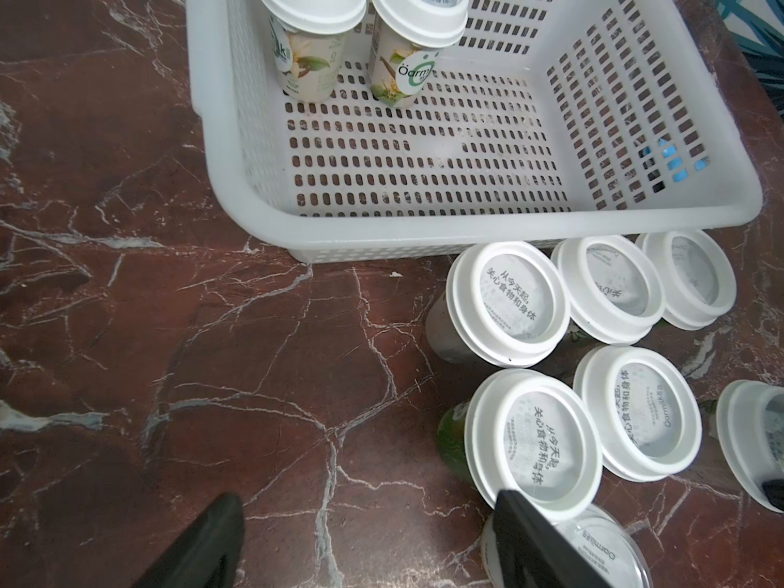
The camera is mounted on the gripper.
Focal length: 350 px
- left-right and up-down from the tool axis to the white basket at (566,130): Right 0.196m and up 0.080m.
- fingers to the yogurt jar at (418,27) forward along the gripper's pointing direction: 0.230m.
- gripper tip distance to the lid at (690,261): 0.298m.
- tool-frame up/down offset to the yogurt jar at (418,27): Up 0.141m.
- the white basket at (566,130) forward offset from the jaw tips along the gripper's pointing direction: 0.316m.
